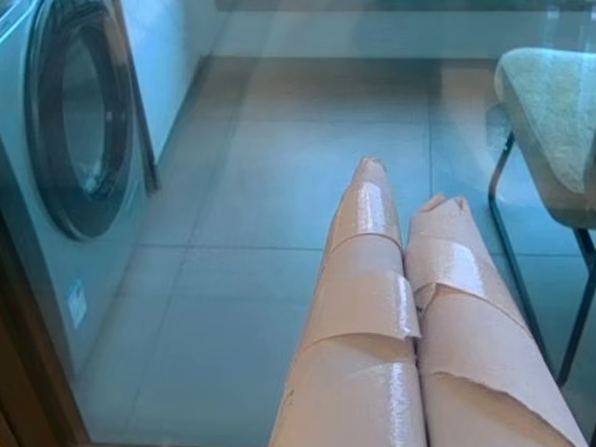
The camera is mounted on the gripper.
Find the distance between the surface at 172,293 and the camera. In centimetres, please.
111.3 cm
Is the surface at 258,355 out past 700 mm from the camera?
yes
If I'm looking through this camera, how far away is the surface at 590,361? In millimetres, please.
1098 mm
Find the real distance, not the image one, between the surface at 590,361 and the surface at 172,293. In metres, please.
0.613 m
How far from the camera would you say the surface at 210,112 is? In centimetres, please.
90.7 cm
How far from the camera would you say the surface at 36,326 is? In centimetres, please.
115.3 cm
